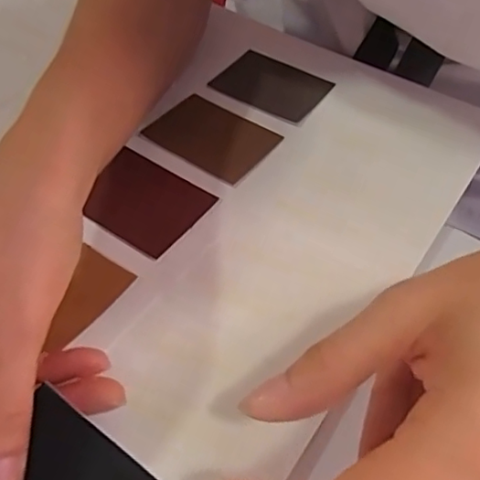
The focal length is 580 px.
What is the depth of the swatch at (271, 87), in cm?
37.1
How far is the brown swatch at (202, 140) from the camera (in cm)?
33.5
